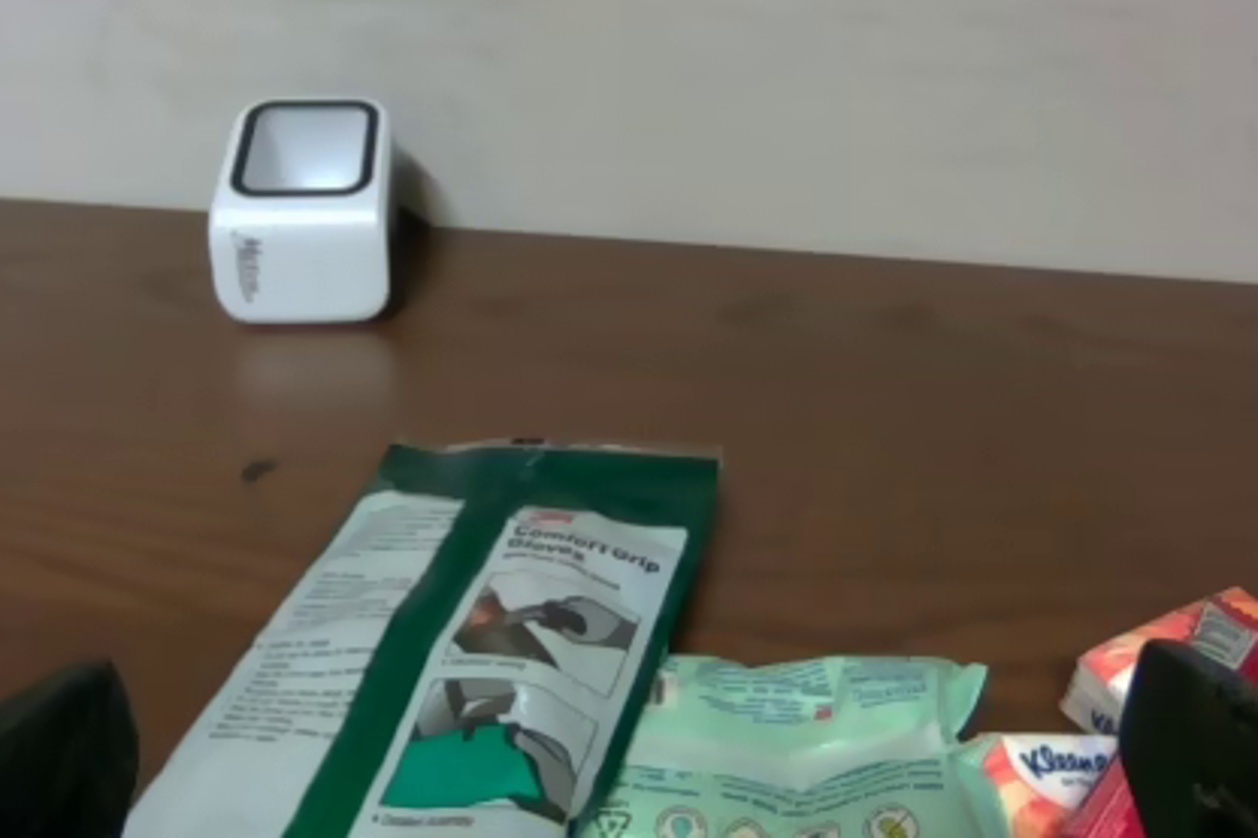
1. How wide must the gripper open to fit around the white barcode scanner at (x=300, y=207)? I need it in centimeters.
8.7 centimeters.
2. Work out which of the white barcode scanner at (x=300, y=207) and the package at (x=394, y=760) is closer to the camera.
The package.
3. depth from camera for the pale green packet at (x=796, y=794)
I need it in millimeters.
259 millimeters.
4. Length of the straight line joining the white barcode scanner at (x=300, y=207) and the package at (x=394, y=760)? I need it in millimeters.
314 millimeters.
